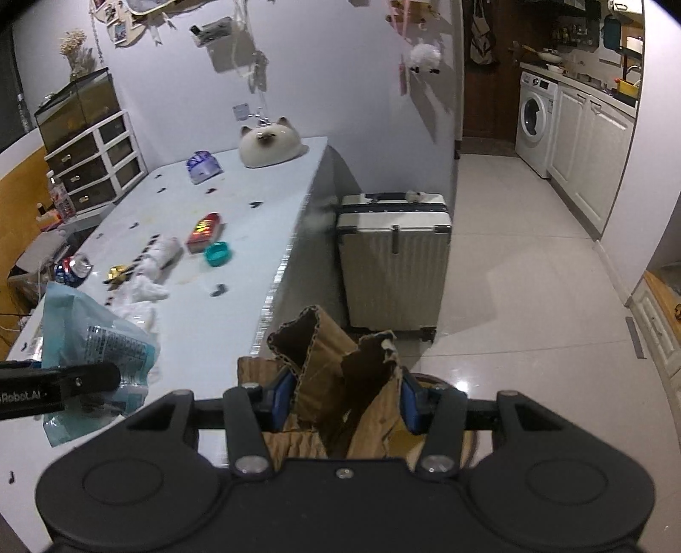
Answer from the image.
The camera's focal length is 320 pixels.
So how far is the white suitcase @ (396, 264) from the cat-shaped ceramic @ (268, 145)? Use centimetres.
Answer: 52.0 centimetres.
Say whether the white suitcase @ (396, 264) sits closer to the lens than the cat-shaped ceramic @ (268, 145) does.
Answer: No.
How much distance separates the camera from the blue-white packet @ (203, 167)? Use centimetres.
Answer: 77.5 centimetres.
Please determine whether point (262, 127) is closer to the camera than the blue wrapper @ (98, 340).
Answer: No.
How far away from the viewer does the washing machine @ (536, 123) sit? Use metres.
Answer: 1.932 metres.
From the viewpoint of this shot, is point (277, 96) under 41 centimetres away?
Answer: No.
